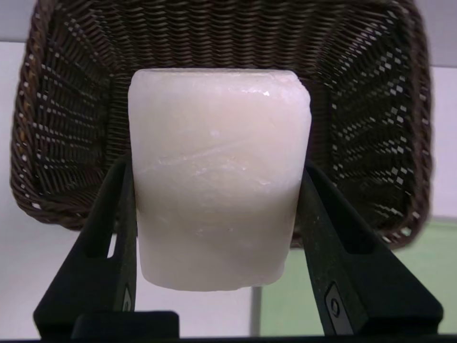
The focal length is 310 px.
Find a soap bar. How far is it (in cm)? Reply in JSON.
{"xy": [217, 176], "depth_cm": 11.2}
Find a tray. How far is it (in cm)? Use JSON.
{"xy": [435, 271], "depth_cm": 28.7}
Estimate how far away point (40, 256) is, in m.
0.312
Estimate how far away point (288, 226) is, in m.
0.123
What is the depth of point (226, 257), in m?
0.125
